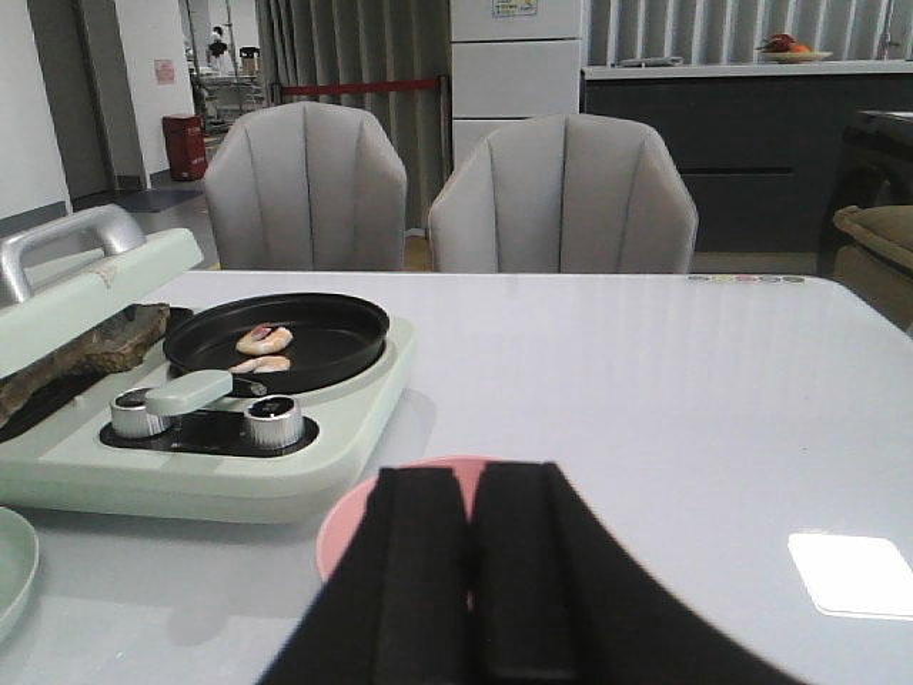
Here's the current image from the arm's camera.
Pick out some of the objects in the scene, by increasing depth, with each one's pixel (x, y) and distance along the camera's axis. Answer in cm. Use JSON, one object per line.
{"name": "pink plate", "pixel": [341, 523], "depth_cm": 34.1}
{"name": "light green portable stove", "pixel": [147, 440], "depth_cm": 41.3}
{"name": "shrimp", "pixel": [267, 363], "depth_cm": 50.3}
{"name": "black frying pan", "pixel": [335, 337], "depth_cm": 56.8}
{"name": "shrimp", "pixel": [263, 338], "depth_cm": 57.3}
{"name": "beige chair", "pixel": [571, 193], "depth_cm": 133.2}
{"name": "beige chair", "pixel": [296, 186], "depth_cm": 178.9}

